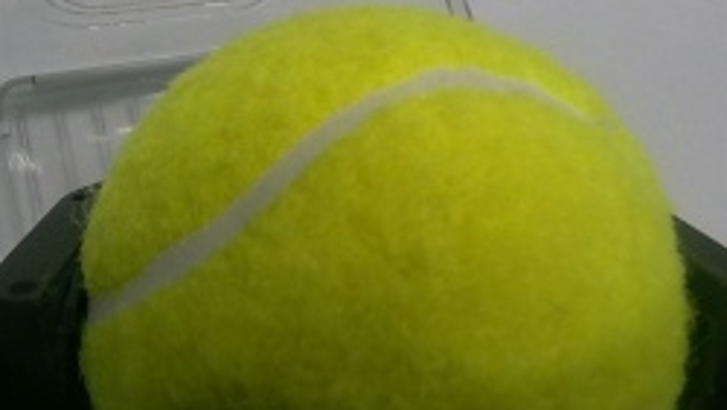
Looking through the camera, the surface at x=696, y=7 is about 0.265m away.
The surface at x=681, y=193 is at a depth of 0.237m.
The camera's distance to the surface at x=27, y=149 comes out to 0.168m.
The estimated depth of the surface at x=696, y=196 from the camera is 0.238m.
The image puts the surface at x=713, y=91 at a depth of 0.255m.
